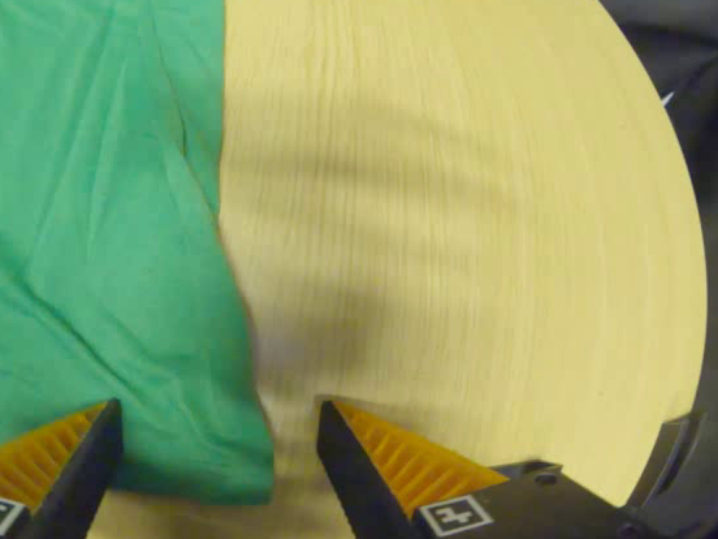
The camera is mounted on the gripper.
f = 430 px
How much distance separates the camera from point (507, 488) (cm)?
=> 8.7cm.
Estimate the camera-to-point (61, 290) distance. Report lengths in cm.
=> 12.3cm.
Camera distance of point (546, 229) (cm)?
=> 19.1cm.
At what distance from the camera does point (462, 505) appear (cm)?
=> 8.1cm.
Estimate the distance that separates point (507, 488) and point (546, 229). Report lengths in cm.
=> 14.1cm.
